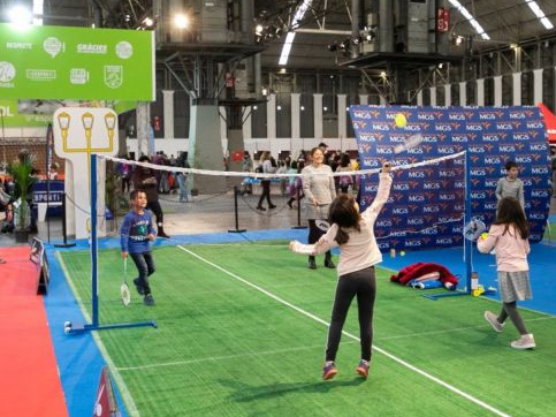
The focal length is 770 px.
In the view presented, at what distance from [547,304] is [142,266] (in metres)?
5.21

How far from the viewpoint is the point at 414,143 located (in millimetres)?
10743

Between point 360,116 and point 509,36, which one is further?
point 509,36

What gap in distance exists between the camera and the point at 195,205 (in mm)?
27648

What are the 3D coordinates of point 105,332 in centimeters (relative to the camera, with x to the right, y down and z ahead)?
(-188, 135, 855)

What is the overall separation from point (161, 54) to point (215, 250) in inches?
672

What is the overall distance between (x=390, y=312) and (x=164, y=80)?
45.3 metres

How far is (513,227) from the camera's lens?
7.51 metres

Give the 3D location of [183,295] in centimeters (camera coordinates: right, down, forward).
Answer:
(-130, 120, 1069)

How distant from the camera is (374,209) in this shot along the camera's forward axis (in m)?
6.67

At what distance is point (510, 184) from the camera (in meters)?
13.3

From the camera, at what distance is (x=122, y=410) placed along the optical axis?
5.90 m

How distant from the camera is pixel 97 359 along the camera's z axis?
7411 millimetres

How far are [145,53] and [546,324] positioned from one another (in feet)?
42.4

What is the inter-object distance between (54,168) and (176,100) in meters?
27.6

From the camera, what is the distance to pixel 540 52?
4370 cm

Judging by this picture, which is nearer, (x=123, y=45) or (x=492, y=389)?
(x=492, y=389)

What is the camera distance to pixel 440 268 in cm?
1108

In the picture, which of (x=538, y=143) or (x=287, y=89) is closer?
(x=538, y=143)

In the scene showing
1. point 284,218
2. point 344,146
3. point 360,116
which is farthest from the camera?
point 344,146

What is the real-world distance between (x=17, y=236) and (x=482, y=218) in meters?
10.2

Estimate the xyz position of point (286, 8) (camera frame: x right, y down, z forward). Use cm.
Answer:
(50, -1205, 4636)

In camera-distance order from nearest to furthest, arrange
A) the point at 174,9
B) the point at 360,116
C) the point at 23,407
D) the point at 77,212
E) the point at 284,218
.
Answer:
the point at 23,407
the point at 360,116
the point at 77,212
the point at 284,218
the point at 174,9
